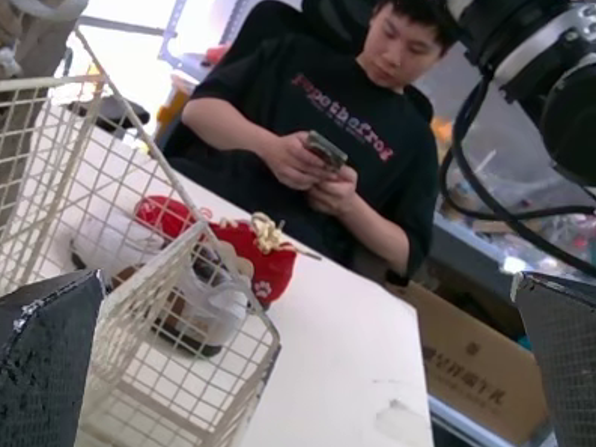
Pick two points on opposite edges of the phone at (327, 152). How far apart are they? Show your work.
Physical size ~ 6.9 cm
Endpoints: (308, 135), (342, 166)
Apparent size = sqrt((342 - 308)**2 + (166 - 135)**2) = 46 px
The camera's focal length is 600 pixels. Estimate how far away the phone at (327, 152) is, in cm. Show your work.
Distance from the camera = focal length * physical size / apparent size = 600 * 6.9 / 46 = 90.0 cm
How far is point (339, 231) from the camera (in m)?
1.13
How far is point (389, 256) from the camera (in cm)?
115.0
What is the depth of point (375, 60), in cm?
108.3
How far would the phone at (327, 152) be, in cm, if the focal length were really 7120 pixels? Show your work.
Distance from the camera = focal length * physical size / apparent size = 7120 * 6.9 / 46 = 1068.0 cm
